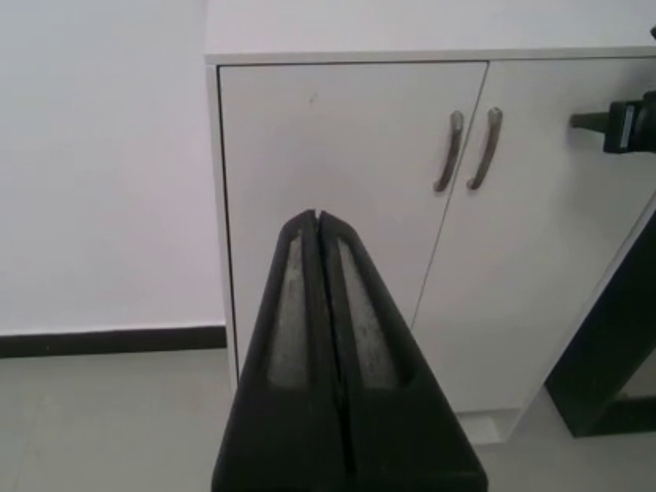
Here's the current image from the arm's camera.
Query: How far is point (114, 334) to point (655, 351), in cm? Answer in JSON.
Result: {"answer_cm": 101.7}
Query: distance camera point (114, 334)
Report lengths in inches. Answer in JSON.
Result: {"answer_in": 42.4}
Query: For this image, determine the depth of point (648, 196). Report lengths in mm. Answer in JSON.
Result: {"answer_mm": 663}
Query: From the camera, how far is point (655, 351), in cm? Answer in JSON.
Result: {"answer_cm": 92.5}
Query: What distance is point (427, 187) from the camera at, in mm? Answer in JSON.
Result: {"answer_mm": 590}
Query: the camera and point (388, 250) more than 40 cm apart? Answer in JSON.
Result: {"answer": true}
